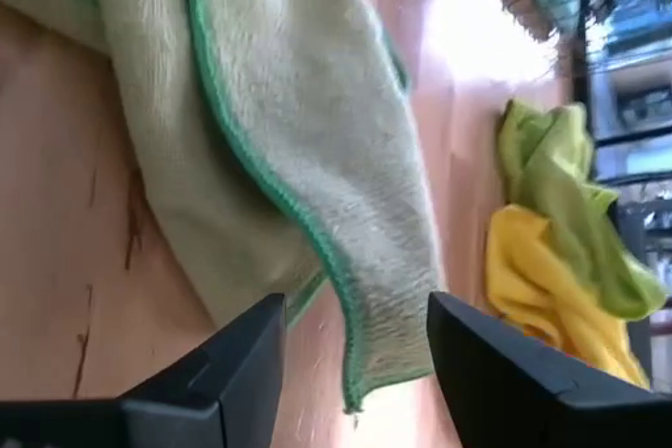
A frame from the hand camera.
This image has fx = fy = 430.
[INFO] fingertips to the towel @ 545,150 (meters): 0.286
